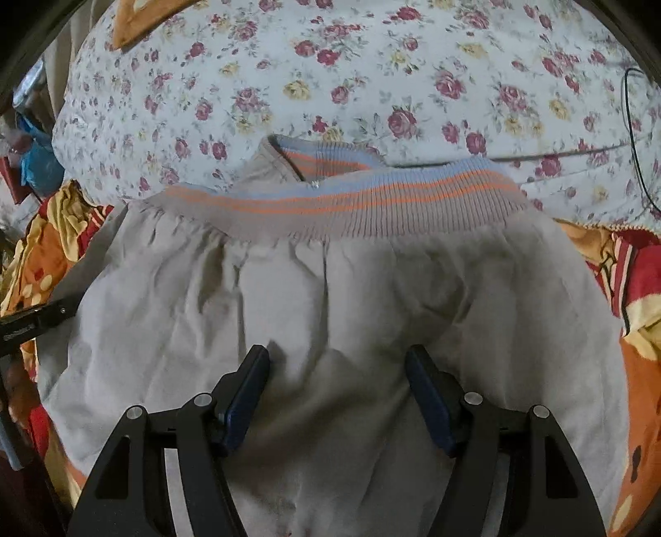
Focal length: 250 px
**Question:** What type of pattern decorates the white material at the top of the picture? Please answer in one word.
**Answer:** Floral

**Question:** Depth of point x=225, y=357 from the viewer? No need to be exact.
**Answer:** 11 cm.

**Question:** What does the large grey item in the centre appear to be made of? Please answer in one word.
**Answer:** Fabric

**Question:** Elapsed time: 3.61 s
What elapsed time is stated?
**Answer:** The stated elapsed time is 3.61 seconds.

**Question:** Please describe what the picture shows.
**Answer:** Black gripper fingers extend over a grey garment with a ribbed, striped band, which lies on colourful orange and red cloth in front of a white floral material.

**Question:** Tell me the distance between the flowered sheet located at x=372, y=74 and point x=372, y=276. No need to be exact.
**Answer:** 18 cm.

